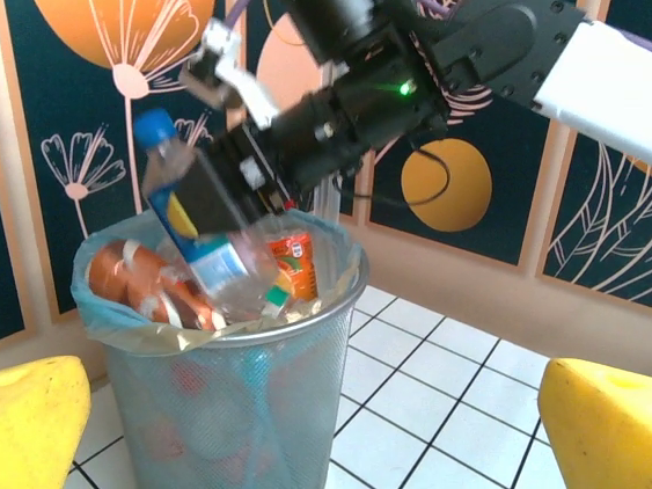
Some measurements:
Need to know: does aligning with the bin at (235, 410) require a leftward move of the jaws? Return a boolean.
True
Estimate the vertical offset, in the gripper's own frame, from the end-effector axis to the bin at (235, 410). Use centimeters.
down: 21.5
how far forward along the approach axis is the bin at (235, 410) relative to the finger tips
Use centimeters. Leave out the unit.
17.4
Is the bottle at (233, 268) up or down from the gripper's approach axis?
down
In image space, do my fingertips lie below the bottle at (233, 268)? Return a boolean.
True
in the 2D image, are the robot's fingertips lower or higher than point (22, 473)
Higher
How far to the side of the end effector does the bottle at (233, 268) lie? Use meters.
left: 0.058
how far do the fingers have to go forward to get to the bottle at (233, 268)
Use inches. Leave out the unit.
8.8
